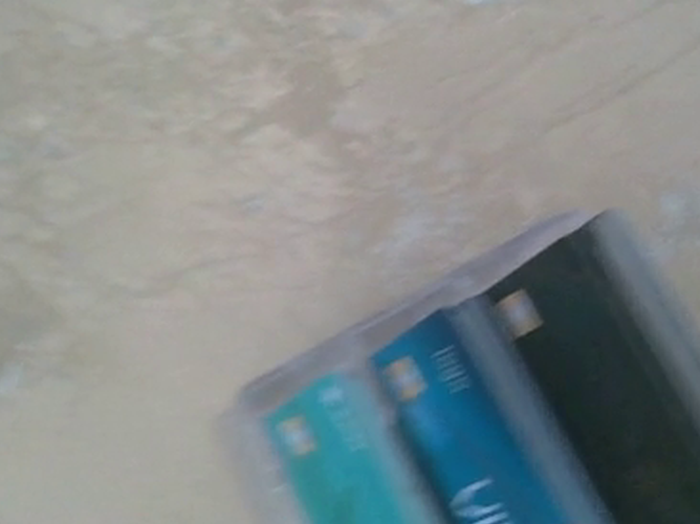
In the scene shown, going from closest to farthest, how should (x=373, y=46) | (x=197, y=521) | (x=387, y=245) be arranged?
(x=197, y=521) < (x=387, y=245) < (x=373, y=46)

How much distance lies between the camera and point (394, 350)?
20.0cm

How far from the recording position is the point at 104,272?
0.856ft

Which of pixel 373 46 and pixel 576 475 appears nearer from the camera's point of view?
pixel 576 475

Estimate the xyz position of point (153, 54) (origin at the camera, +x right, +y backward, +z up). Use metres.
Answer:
(-0.071, -0.282, 0.076)

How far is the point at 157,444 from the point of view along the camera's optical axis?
0.803ft

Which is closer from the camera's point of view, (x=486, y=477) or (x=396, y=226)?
(x=486, y=477)

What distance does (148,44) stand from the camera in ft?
0.930

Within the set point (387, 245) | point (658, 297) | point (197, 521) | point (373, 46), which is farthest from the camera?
point (373, 46)

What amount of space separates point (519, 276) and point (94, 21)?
19.0 centimetres

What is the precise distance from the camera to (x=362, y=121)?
10.74 inches

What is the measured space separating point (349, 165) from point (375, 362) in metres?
0.092

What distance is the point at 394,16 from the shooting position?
28.4 cm

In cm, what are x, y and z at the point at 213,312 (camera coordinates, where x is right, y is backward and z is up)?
(-4.6, -25.6, -1.7)

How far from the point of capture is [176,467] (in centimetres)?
24.3

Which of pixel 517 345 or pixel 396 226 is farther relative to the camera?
pixel 396 226

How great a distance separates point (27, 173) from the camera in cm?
27.1

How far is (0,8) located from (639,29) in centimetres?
23.8

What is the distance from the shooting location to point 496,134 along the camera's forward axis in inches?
10.62

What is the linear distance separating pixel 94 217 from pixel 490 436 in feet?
0.521

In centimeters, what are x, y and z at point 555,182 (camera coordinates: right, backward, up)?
(7.3, -26.4, 2.8)

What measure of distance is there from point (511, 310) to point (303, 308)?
0.275 feet
